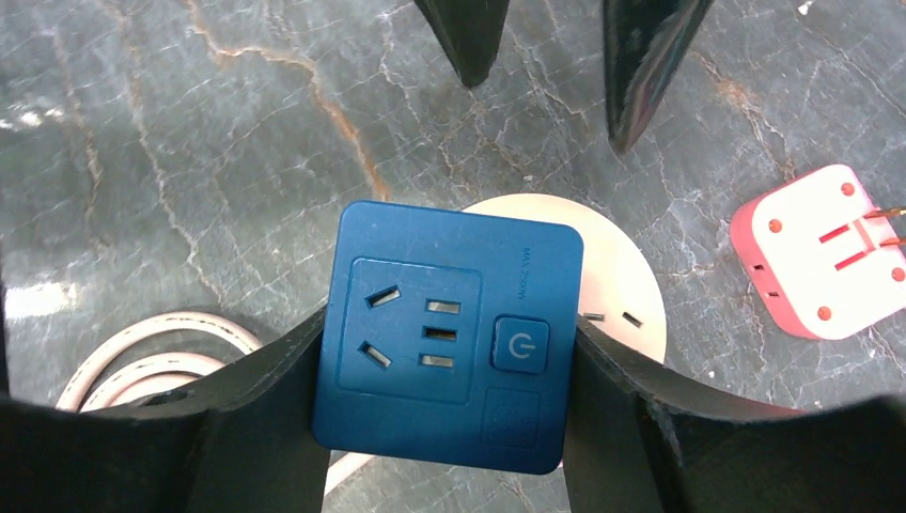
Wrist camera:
<question>Going straight to the plug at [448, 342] from the pink block at [807, 239], does the wrist move toward the image's right or left side?</question>
<answer>left</answer>
<question>Which direction, left or right, would a camera pan that heads toward the pink block at [807, 239]?</question>
<answer>right</answer>
<question>If a second camera were placed far out along the first camera's view direction, facing back at it, which object would it see as closer, the pink block at [807, 239] or the plug?</question>
<answer>the pink block</answer>
<question>Which wording, farther from or closer to, turns 'the plug is ___ the lens than the pink block at [807, 239]' into a correct statement?</question>
<answer>closer to</answer>
<question>Which of the plug or the pink block at [807, 239] survives longer if the picture is cropped upward from its bottom?</question>
<answer>the pink block</answer>
